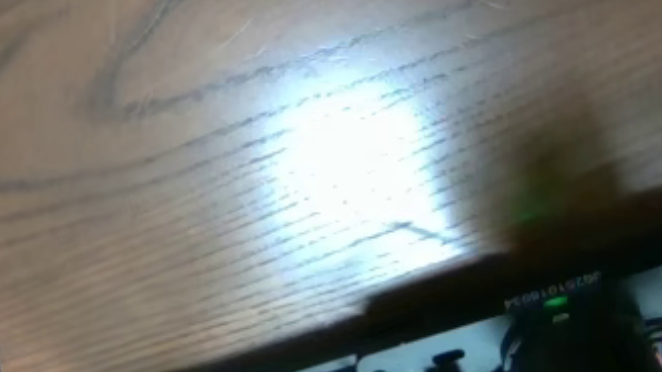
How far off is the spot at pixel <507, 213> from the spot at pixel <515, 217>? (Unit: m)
About 0.004 m
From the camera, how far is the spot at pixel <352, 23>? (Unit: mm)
About 276 mm
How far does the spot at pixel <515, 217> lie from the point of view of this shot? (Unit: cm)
About 31.4 cm
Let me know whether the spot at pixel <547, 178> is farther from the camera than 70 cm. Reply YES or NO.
NO
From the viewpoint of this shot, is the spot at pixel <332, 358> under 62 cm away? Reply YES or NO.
YES
